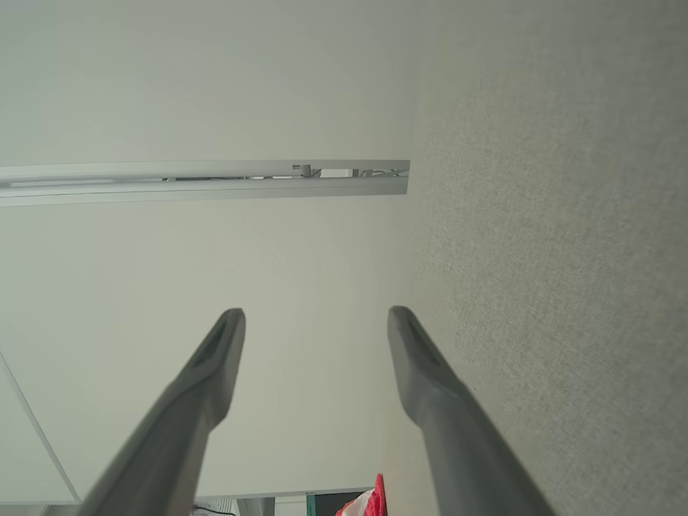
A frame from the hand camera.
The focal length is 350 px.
Measured in 3D, the distance from point (526, 181) to point (398, 125) is 565 millimetres.
The depth gap between point (595, 221) and the farther point (526, 181) is 38 millimetres.
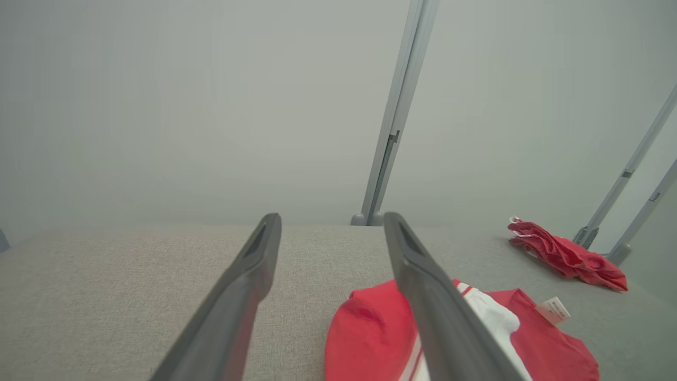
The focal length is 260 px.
Measured in 3D, the distance from point (139, 255) to point (172, 282) is 77 millimetres.
The depth gap between point (139, 255) and the farther point (505, 67) is 356 millimetres.
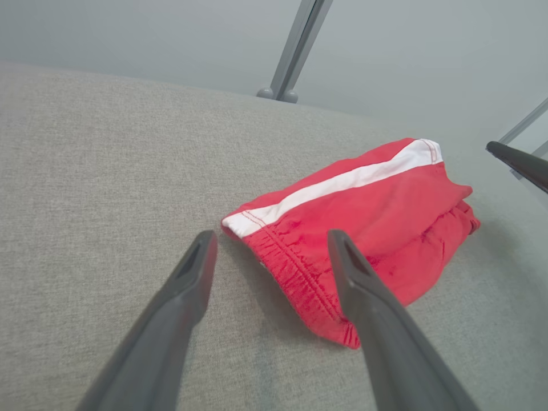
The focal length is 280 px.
Measured in 3D, the distance from point (109, 13) to point (39, 306) is 524 millimetres.
The depth gap between point (39, 306) and the farther point (456, 266) is 139 millimetres.
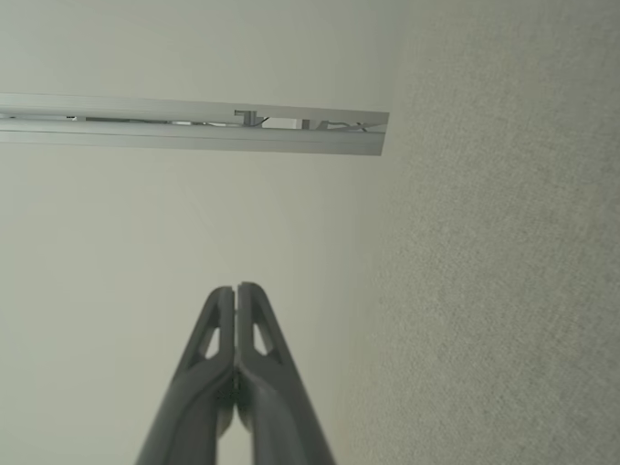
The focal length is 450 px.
Measured in 3D, the distance from point (530, 343) to point (574, 198) is 58 millimetres.
The depth gap between point (483, 227) and the farther point (20, 35) is 373 millimetres.
